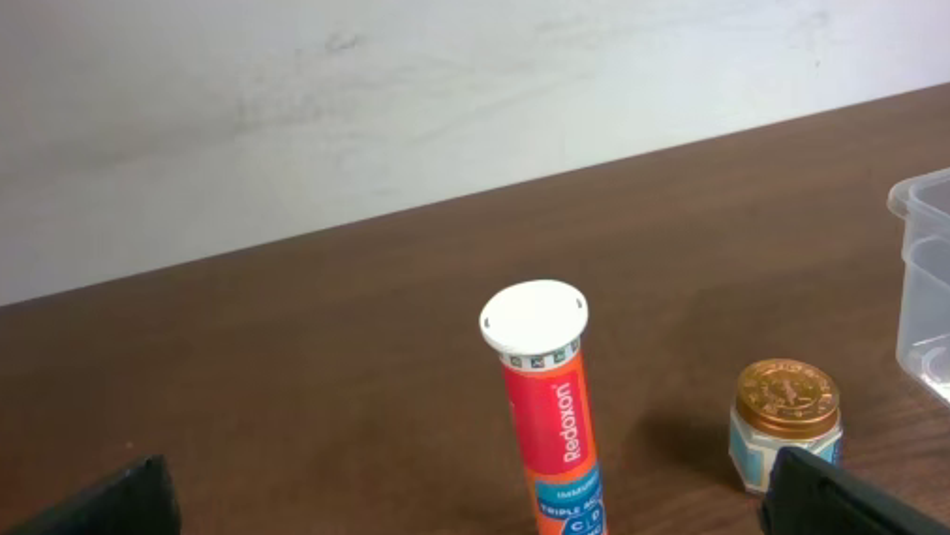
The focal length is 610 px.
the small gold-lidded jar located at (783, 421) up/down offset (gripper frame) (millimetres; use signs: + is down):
87
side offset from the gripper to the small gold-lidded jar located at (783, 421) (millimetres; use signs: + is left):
-120
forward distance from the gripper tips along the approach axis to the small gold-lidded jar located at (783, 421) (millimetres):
117
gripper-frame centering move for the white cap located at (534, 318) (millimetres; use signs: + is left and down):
-17, 20
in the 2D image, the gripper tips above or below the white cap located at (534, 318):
below
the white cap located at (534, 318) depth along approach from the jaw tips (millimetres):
85
